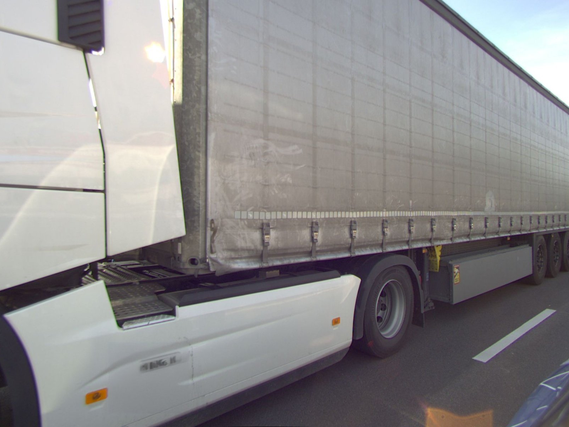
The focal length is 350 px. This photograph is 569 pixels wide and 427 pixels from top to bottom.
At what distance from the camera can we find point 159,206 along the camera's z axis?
2.01 m

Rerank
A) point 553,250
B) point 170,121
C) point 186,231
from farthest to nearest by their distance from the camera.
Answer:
point 553,250
point 186,231
point 170,121

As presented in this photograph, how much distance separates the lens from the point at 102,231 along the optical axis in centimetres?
185

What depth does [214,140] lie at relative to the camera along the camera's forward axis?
229 cm

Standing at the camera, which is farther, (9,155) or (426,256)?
(426,256)

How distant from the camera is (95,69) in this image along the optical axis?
5.87 feet

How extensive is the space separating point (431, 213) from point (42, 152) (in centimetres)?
387

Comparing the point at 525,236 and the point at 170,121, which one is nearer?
the point at 170,121

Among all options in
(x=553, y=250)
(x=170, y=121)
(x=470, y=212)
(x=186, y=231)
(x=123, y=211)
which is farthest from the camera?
(x=553, y=250)

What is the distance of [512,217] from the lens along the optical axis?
5.93 metres

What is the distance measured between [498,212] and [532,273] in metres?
2.57

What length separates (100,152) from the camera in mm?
1841

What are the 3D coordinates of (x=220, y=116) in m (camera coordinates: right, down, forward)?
(-0.43, -0.61, 2.30)

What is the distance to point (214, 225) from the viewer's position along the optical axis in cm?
225

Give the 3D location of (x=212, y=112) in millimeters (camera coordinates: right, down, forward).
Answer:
(-469, -624, 2253)

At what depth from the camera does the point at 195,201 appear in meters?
2.27

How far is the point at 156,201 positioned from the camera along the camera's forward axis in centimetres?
202

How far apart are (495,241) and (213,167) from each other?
266 inches

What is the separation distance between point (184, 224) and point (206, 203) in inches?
9.3

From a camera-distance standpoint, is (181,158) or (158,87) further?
(181,158)

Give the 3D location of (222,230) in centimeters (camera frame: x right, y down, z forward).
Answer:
(-41, 10, 230)

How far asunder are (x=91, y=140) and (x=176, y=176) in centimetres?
49

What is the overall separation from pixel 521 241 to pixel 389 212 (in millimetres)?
5298
